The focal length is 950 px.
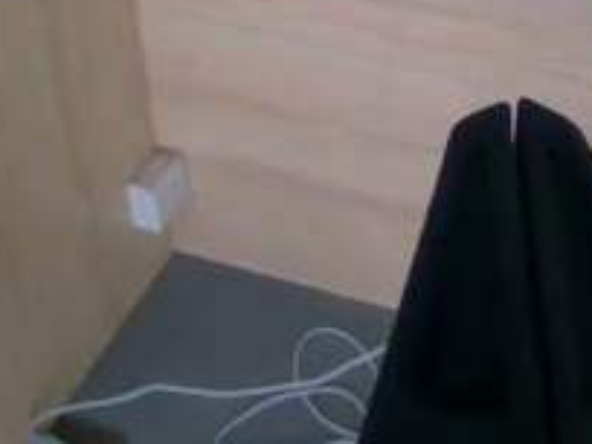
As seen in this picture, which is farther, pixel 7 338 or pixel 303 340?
pixel 303 340

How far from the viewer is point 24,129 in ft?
3.18

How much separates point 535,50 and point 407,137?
0.20 m

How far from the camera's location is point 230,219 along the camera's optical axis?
1310 mm

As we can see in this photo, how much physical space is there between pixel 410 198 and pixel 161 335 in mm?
386

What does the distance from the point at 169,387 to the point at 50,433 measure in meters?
0.15

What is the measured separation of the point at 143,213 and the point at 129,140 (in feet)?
0.34

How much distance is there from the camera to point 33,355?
44.56 inches

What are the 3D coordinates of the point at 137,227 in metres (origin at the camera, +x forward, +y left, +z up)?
(1.262, 0.195, -0.008)

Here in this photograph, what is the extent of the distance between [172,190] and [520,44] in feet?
1.62

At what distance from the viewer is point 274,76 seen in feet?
3.64

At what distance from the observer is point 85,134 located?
1.08 meters

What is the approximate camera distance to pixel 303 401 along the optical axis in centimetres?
122.5

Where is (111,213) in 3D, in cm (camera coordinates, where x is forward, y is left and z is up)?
(118.8, 21.4, 1.0)

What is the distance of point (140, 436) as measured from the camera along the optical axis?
1216 millimetres

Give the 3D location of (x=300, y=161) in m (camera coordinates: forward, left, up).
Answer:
(1.194, -0.013, 0.075)

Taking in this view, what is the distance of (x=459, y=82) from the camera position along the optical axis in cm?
102.8

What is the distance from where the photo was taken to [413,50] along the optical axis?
3.338 feet

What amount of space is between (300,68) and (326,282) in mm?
373
